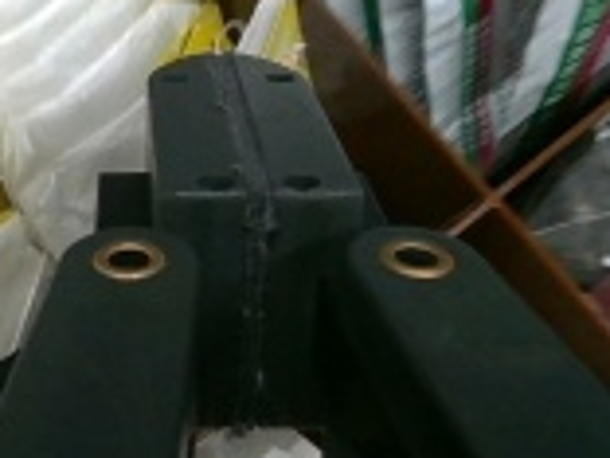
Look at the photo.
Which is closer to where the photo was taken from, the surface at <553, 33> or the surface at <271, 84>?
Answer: the surface at <271, 84>
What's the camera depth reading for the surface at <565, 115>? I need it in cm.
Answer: 18.7 cm
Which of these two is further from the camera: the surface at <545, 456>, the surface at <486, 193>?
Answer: the surface at <486, 193>
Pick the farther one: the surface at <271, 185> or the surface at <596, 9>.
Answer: the surface at <596, 9>
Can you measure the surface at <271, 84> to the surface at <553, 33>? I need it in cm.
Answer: 6.1 cm
